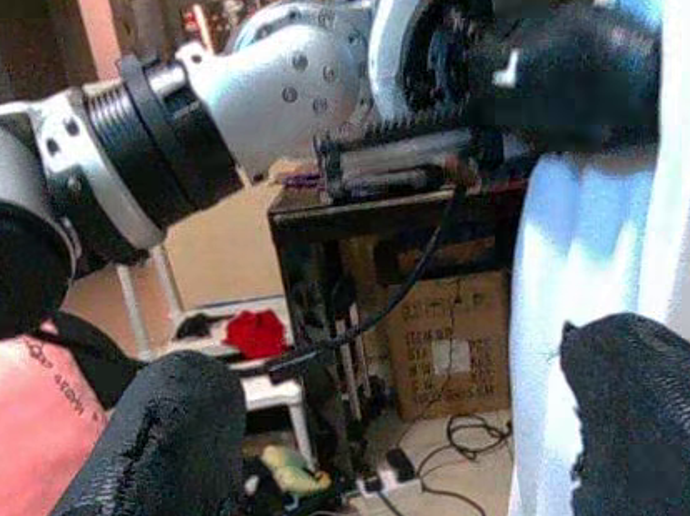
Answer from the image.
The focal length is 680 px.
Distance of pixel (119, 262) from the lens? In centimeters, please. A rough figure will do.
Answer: Approximately 28 cm.
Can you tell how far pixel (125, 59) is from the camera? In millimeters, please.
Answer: Estimated at 279 mm.
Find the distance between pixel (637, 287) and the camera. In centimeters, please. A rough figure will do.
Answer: It's 12 cm away.
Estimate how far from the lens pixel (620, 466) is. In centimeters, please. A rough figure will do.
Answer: Estimated at 8 cm.
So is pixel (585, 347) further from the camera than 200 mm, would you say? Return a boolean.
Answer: False
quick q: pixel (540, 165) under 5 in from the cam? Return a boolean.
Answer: False
